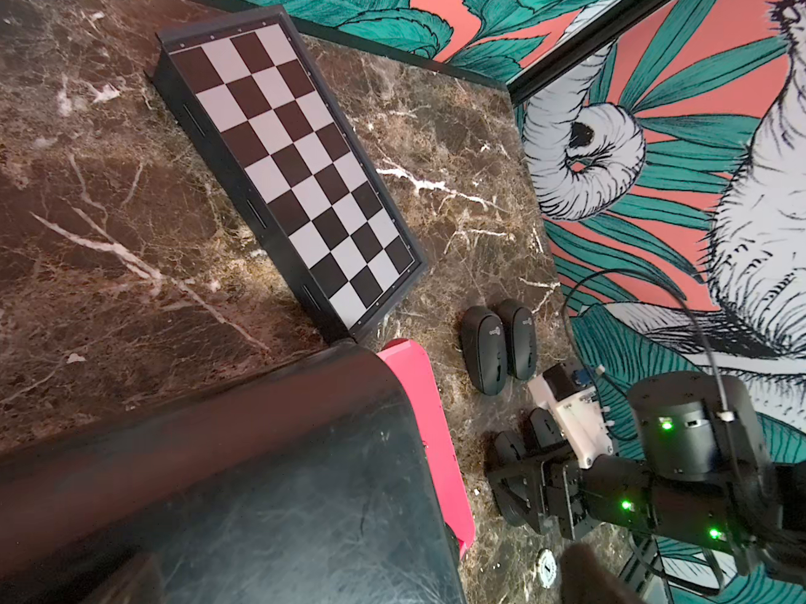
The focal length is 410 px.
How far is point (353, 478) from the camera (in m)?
0.14
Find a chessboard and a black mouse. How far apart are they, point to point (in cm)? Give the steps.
Chessboard: pixel (240, 85), depth ~ 31.1 cm
Black mouse: pixel (481, 330), depth ~ 45.3 cm
Gap across the image ~ 28.2 cm
Depth gap = 45.3 - 31.1 = 14.2 cm
Straight-line distance = sqrt(gap across the image**2 + depth gap**2) = sqrt(28.2**2 + 14.2**2) = 31.6 cm
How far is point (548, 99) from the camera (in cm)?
68.5
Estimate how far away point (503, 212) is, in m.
0.58
